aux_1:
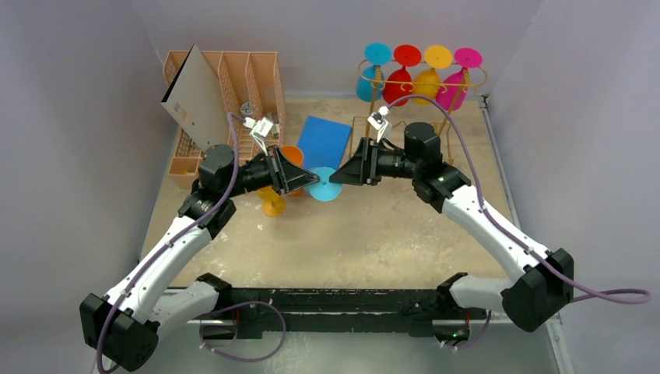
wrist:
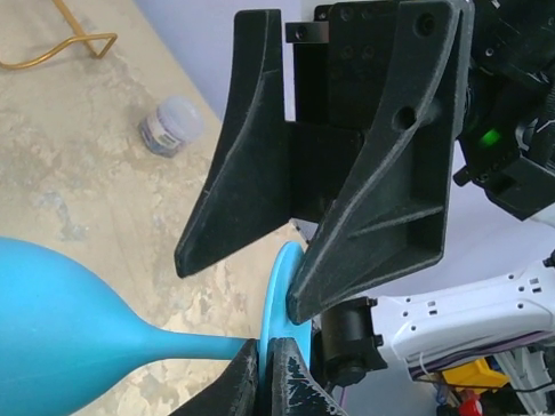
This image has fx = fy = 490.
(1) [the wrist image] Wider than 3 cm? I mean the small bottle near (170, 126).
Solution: Yes
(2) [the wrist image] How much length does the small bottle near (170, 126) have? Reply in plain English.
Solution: Roughly 7.7 cm at its longest.
